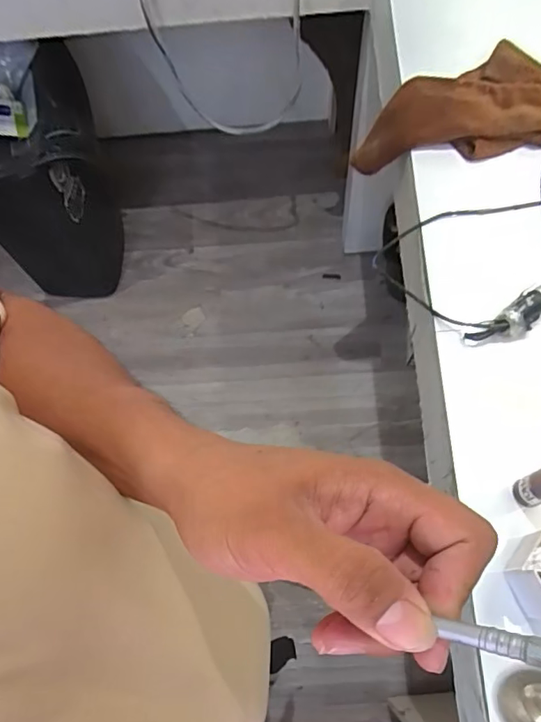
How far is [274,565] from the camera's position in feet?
0.514

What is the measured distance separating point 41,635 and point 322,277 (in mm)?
1550

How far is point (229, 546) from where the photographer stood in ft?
0.552

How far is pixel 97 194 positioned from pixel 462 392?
127.9 cm

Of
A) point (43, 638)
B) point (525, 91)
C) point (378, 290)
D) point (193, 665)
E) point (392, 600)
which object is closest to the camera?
point (392, 600)

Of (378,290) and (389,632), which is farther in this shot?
(378,290)

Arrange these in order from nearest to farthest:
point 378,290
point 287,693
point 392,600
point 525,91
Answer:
point 392,600
point 525,91
point 287,693
point 378,290

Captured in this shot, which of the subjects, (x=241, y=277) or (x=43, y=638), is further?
(x=241, y=277)

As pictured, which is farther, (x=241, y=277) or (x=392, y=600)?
(x=241, y=277)

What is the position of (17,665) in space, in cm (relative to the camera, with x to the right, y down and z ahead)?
(-9.0, 10.9, 16.0)

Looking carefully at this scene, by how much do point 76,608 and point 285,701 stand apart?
121.6 centimetres

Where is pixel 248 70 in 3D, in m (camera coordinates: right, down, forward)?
(-0.034, -0.523, 1.177)

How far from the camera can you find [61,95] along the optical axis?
125.7cm

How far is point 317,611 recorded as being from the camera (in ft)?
3.927

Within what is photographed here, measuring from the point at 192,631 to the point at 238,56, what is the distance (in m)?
1.126

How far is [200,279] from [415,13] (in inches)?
36.07

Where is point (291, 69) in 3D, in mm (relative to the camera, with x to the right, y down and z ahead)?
(49, -529, 1180)

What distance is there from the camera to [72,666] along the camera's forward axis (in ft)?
0.594

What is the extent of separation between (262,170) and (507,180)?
113.2cm

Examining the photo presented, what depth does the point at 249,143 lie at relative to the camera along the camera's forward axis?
1871 mm

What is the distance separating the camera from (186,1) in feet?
3.483

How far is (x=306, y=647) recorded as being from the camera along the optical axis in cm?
117.4

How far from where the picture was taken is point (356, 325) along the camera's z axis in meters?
1.563
